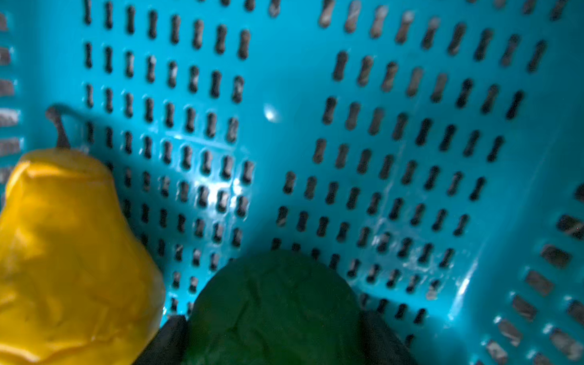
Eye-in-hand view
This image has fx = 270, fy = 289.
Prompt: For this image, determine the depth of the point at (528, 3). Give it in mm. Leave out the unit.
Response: 90

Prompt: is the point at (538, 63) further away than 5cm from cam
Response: Yes.

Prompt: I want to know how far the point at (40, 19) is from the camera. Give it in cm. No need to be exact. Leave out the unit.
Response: 9

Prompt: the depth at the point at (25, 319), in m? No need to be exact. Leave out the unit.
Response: 0.07

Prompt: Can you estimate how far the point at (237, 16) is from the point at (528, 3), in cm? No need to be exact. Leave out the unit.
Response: 10

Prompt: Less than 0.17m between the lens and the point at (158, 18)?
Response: Yes.

